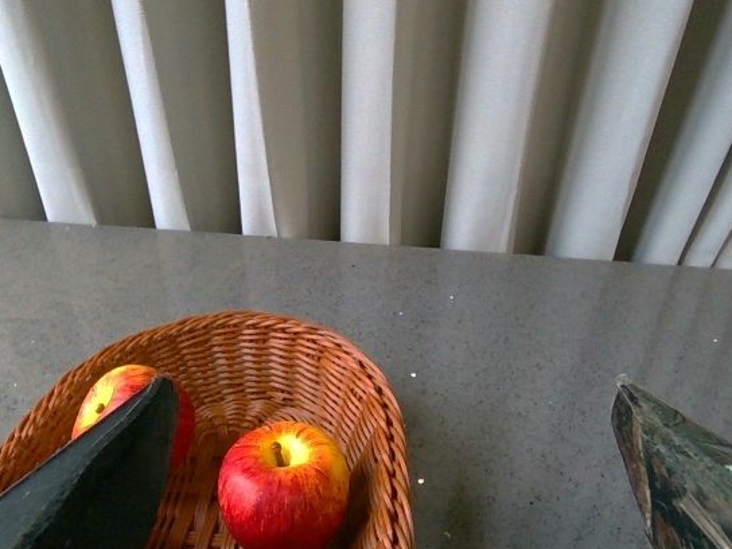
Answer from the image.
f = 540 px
The depth of the spot at pixel x=115, y=542 is 76 mm.
The spot at pixel x=324, y=403 is at a depth of 399 mm.
From where the picture was taken, the spot at pixel x=608, y=89 is about 587 mm away.
Relative to the camera, the spot at pixel x=199, y=237 sits at a depth of 703 mm.
The spot at pixel x=537, y=123 appears at a camera distance of 614 mm.
